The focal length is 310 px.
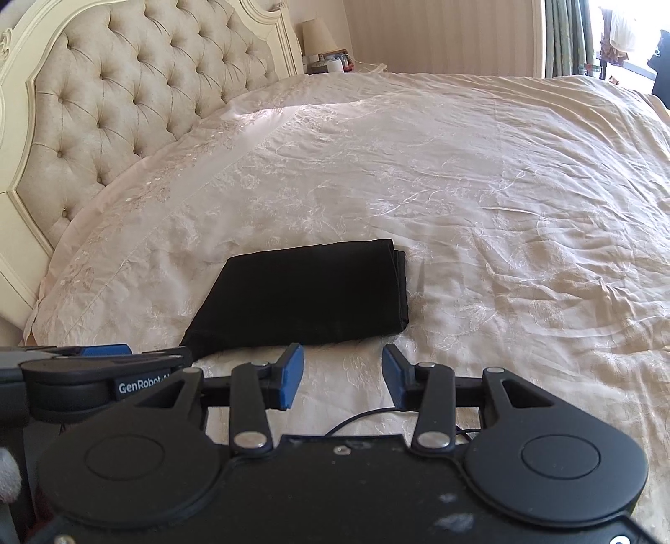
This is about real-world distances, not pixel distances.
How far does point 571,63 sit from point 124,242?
2764mm

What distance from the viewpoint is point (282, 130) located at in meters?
0.879

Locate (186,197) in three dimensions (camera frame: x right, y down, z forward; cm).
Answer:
(-38.5, -19.2, 67.4)

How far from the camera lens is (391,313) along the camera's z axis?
404 millimetres

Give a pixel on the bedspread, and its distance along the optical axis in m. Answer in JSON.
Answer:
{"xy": [481, 201], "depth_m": 0.535}

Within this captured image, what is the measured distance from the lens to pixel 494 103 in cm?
90.3

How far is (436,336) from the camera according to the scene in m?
0.370

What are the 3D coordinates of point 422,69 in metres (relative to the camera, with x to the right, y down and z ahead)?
(0.595, -1.581, 1.962)

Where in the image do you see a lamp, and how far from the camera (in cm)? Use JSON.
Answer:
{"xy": [318, 33], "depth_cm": 149.8}

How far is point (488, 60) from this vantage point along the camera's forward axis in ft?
5.304

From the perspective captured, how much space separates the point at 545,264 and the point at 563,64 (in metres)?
2.244

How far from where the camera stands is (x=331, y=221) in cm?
56.6

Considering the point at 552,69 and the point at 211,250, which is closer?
the point at 211,250

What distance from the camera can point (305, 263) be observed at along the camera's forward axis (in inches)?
19.62

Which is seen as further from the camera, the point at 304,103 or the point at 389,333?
the point at 304,103

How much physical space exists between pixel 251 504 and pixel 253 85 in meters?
1.590

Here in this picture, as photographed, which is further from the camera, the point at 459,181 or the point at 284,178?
the point at 284,178

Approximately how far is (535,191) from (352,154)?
44.7 cm

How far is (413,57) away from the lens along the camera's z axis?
1930 millimetres
